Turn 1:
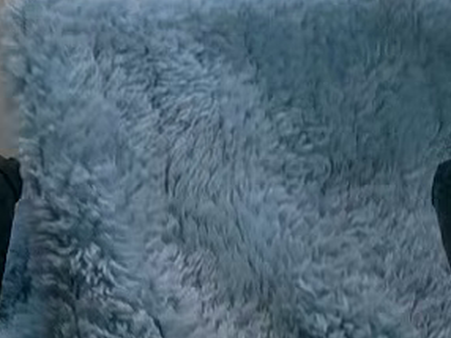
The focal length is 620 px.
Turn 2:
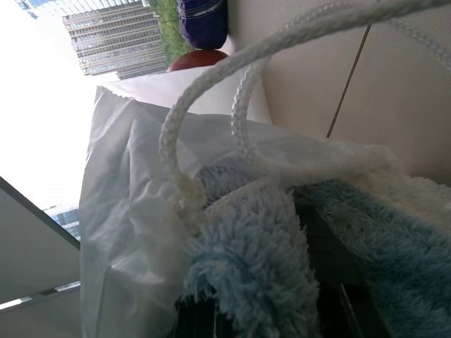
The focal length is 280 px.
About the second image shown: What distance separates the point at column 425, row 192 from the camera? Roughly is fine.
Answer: 0.08 meters
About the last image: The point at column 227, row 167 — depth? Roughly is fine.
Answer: 0.07 meters
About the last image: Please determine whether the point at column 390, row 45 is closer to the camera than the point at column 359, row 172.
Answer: no
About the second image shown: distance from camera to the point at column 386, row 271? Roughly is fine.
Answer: 0.07 meters
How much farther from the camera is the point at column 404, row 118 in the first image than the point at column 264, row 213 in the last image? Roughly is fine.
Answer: 0.08 meters
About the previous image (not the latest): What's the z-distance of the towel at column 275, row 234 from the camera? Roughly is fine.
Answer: 0.12 meters
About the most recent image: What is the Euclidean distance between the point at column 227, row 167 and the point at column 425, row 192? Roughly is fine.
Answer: 0.06 meters
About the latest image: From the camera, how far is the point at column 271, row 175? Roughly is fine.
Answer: 0.07 meters
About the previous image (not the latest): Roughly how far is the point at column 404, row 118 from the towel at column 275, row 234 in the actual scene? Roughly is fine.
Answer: 0.04 meters
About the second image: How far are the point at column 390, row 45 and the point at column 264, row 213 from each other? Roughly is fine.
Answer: 0.14 meters
